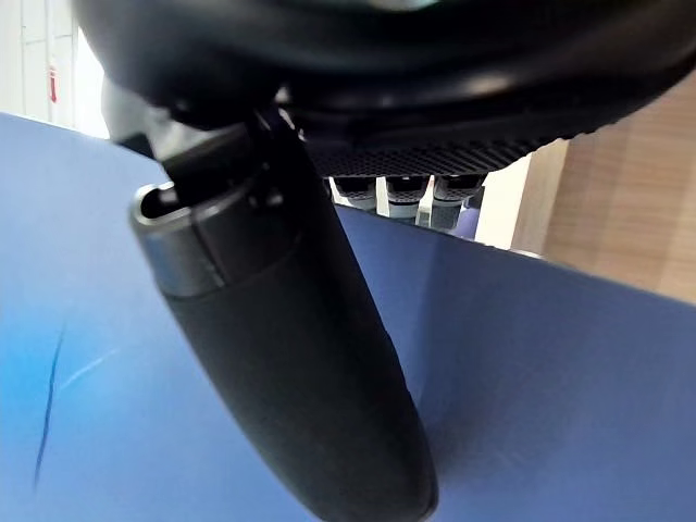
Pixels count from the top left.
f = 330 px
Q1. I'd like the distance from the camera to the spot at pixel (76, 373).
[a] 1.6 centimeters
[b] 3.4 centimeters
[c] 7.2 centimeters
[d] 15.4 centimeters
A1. d

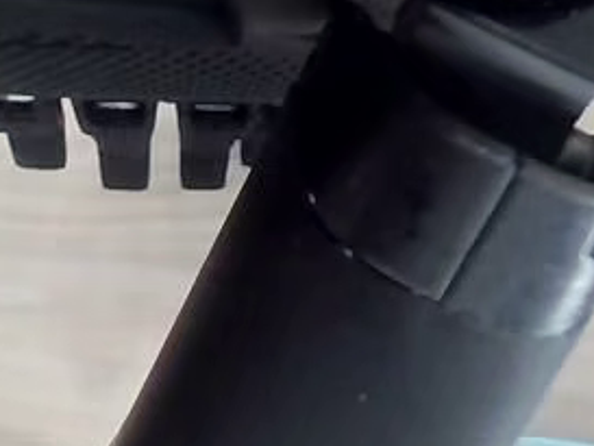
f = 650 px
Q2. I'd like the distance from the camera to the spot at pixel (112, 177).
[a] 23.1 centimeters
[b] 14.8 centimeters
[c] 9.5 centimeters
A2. b

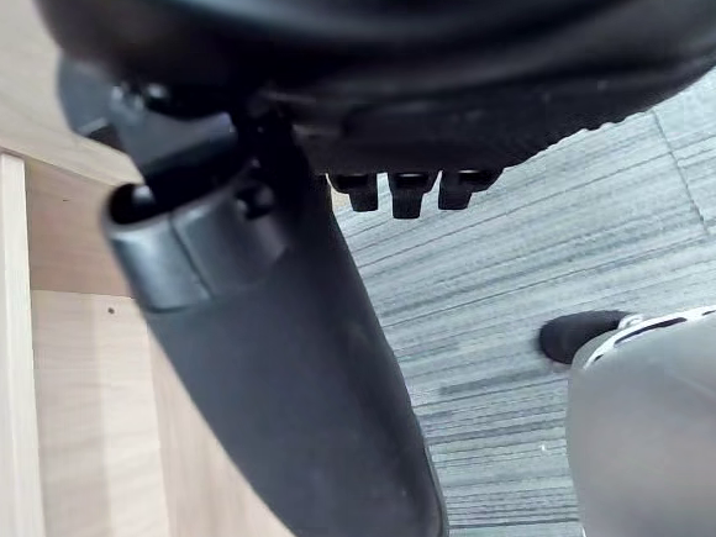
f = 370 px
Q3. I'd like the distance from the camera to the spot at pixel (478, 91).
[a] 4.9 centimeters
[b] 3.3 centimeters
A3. a

